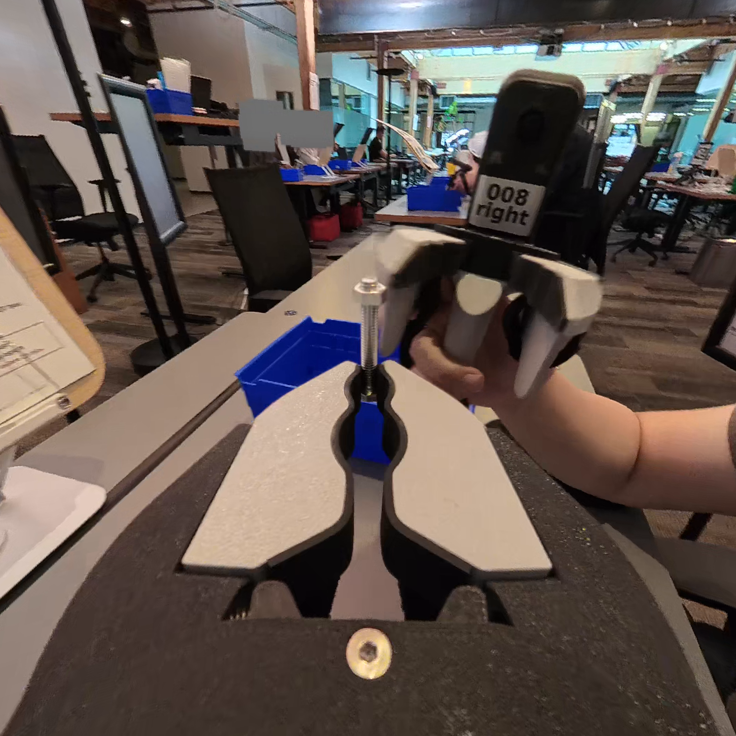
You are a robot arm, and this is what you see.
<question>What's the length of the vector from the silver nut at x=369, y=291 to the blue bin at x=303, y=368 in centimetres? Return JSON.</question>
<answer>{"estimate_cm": 53.6}</answer>
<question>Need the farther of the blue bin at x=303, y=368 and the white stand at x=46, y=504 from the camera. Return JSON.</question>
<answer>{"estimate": "blue bin"}</answer>
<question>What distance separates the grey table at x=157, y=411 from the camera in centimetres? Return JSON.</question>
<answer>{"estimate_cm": 57.2}</answer>
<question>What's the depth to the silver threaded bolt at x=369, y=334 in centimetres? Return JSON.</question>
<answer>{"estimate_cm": 12.3}</answer>
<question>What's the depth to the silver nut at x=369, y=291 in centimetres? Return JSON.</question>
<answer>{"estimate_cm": 11.8}</answer>
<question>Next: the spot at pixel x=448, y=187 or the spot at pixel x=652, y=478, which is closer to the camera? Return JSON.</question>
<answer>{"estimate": "spot at pixel x=652, y=478"}</answer>
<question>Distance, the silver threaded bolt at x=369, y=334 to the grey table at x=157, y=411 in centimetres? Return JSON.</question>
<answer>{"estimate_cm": 55.6}</answer>
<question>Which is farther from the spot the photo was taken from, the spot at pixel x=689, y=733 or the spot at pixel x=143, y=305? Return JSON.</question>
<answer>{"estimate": "spot at pixel x=143, y=305"}</answer>
